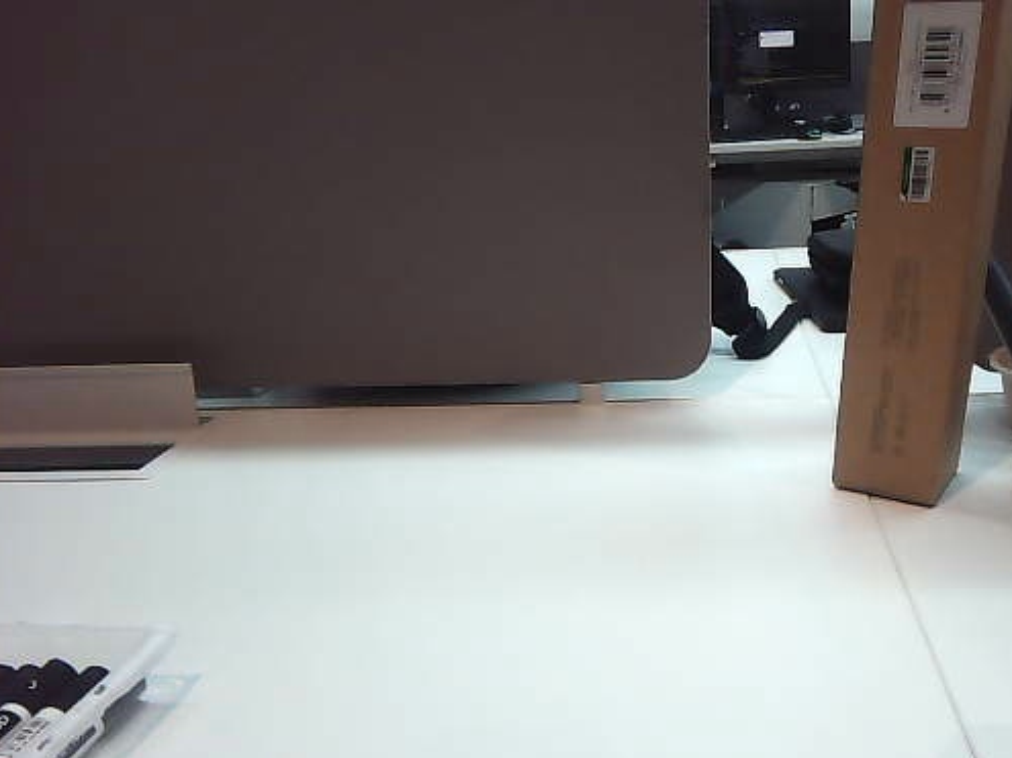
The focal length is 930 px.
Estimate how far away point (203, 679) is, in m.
0.440
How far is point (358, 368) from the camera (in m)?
0.785
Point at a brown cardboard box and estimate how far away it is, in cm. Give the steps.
Position in the image: (941, 56)
Edge pixels: (856, 239), (988, 253)
Size in pixels = √((988 − 856)² + (253 − 239)²) = 133 px
Physical size ≈ 7.5 cm
Depth = focal length × physical size ÷ size in pixels = 930 × 7.5 ÷ 133 = 52.4 cm
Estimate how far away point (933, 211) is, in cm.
52.7
